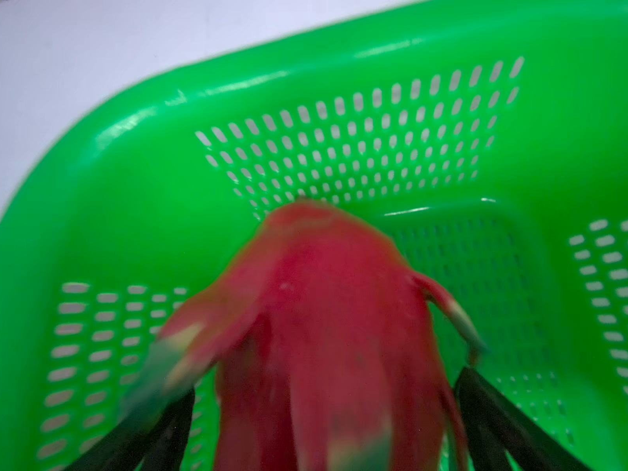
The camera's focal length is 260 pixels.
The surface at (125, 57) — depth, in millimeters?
approx. 258 mm
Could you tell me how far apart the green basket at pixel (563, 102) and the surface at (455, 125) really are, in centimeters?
approx. 3.8 cm
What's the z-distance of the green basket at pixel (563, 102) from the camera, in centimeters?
approx. 9.6 cm
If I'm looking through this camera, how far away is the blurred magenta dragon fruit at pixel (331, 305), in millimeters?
approx. 87 mm
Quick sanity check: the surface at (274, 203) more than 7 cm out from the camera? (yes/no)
yes
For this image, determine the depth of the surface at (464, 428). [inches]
approx. 3.4 in
